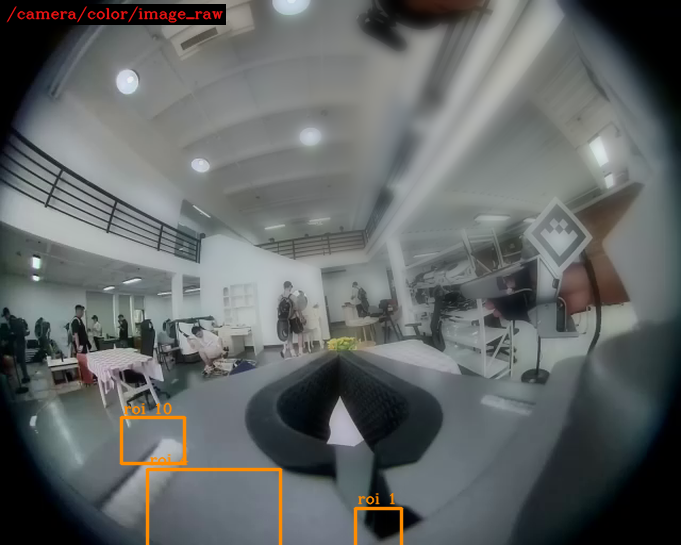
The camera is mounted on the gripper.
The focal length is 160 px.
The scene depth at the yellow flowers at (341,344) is 3.2 feet.
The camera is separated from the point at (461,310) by 6.1 feet.
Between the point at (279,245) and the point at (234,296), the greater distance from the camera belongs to the point at (279,245).
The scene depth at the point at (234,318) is 12.6 feet.
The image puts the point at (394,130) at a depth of 12.2 feet.
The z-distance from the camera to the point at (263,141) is 13.6 feet.
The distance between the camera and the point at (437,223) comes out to 12.1 feet.
